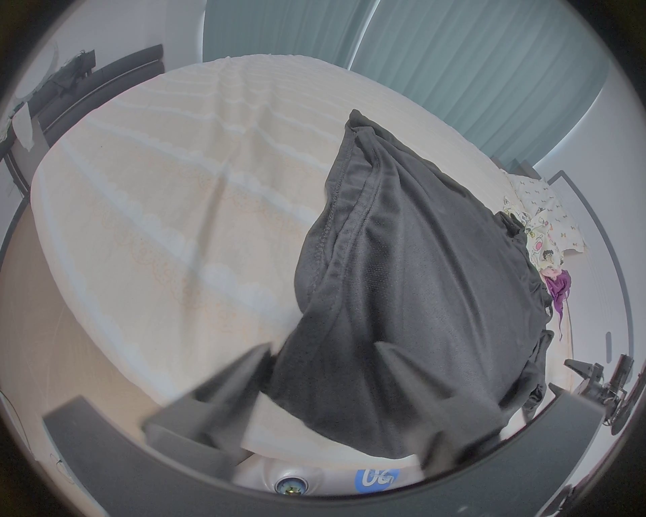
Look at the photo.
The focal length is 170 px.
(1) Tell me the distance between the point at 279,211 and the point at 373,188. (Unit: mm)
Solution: 104 mm
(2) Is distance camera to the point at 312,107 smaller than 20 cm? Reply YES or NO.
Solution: NO
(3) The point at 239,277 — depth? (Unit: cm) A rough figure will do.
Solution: 10 cm
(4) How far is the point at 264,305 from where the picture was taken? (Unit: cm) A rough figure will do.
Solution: 10 cm
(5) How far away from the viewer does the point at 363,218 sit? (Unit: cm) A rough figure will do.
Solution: 15 cm
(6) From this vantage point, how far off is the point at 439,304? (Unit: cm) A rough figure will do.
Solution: 14 cm
